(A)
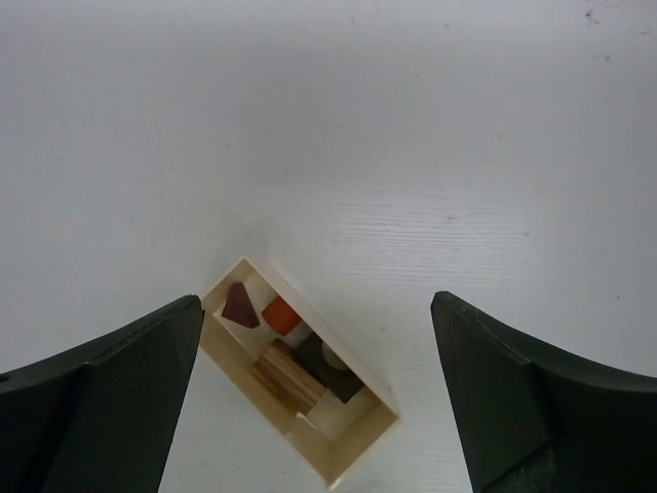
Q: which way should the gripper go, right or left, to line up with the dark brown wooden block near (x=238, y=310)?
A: left
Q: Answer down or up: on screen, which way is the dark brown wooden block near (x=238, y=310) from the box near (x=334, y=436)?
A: up
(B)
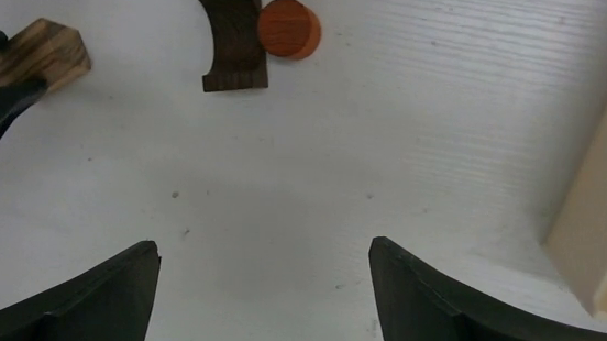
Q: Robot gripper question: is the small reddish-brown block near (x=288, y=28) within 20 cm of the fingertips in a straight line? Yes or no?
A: yes
